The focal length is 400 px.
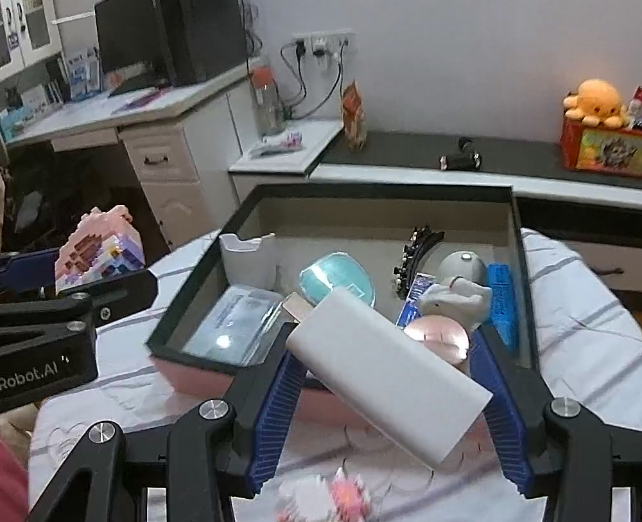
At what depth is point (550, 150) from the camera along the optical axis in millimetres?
1120

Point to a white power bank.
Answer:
(386,366)

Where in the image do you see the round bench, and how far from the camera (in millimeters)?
[587, 309], 285 millimeters

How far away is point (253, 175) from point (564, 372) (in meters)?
1.182

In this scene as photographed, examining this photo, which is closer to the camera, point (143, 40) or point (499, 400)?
point (499, 400)

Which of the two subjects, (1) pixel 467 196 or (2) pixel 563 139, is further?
(2) pixel 563 139

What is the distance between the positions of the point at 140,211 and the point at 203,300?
2049 millimetres

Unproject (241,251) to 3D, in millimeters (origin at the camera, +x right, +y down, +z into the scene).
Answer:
(-73, -8, 358)

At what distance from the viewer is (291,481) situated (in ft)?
0.788

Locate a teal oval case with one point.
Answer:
[339,276]

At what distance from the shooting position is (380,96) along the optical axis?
4.372ft

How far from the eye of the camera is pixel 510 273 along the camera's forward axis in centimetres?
32.9

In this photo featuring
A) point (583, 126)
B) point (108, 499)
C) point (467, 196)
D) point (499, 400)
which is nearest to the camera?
point (108, 499)

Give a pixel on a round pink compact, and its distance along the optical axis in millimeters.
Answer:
(437, 338), 241 millimeters

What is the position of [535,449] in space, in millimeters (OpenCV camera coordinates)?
(39, 37, 62)

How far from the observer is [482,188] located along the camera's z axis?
1.204 feet

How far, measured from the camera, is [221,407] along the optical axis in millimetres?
80

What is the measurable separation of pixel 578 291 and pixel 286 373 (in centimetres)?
31.8

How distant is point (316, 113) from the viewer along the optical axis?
1.469 meters

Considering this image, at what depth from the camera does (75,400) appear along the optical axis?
12.34 inches

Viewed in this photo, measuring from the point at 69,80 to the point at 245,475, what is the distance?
2.551 m
